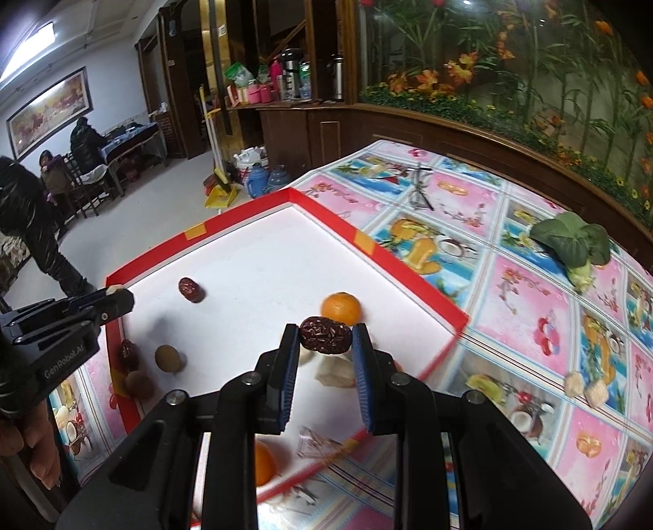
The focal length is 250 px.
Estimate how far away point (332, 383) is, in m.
0.16
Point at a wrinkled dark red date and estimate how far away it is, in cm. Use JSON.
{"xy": [320, 334], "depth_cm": 11.9}
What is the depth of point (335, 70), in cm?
108.0
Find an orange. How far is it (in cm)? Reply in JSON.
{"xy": [343, 308], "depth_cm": 17.7}
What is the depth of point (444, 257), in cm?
25.4
